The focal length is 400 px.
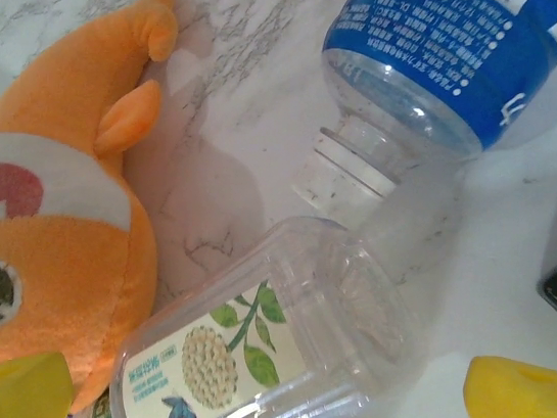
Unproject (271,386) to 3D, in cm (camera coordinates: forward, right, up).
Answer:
(10.6, -0.2, -4.8)

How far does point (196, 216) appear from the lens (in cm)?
20.7

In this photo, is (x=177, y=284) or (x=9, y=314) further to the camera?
(x=177, y=284)

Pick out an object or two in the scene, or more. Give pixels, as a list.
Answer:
- clear bottle (245, 371)

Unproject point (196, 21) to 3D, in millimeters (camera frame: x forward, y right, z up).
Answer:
(227, -46, 105)

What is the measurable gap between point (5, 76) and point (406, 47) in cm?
33.7

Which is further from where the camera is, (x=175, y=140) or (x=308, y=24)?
(x=175, y=140)

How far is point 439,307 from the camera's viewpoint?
149 mm

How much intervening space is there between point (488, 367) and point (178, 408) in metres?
0.089

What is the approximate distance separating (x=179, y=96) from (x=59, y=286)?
12.6 centimetres

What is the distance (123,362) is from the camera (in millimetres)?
143

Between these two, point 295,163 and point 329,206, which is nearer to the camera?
point 329,206

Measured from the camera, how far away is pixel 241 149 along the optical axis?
200 mm

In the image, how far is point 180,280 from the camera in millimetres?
206

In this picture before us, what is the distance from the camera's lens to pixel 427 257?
0.154 meters

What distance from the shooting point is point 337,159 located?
0.125 metres

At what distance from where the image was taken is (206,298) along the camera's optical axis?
12.5cm

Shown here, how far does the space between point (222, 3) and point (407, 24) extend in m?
0.147
